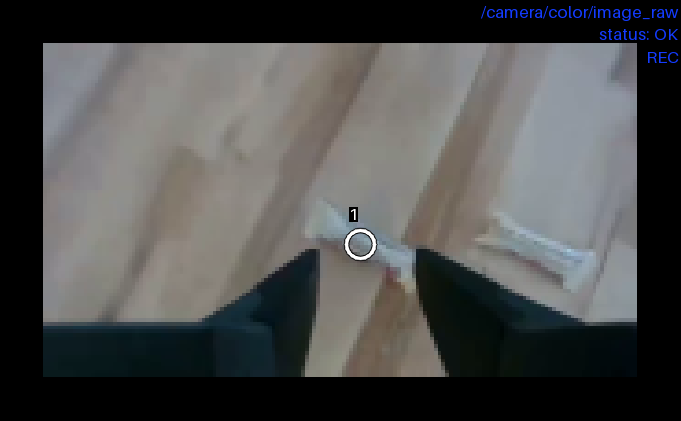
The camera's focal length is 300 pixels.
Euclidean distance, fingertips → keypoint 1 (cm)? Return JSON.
{"estimate_cm": 9.5}
